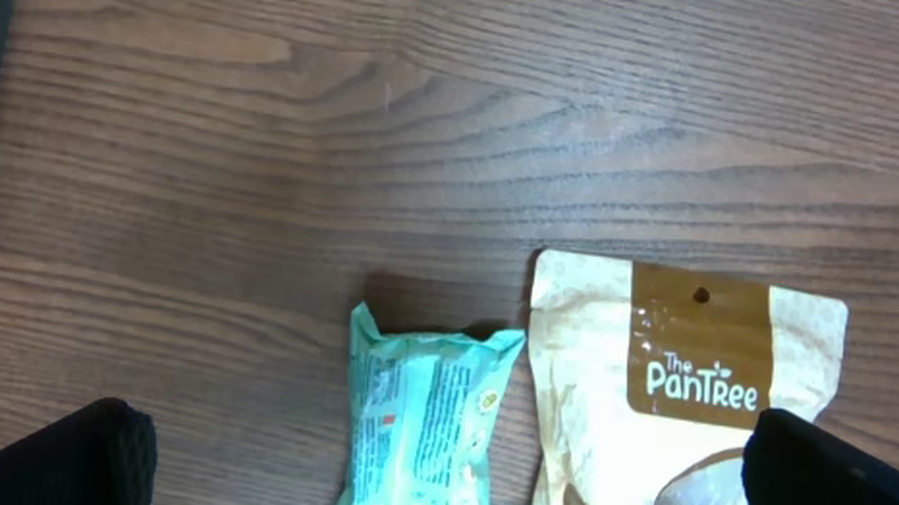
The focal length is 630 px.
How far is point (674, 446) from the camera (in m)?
0.266
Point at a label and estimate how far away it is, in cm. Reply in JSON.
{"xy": [701, 318], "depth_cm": 28.1}
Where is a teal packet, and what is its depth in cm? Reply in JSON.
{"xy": [427, 378], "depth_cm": 26.7}
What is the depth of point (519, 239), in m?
0.295
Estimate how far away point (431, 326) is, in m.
0.296
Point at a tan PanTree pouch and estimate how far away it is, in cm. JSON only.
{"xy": [670, 349], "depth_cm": 27.3}
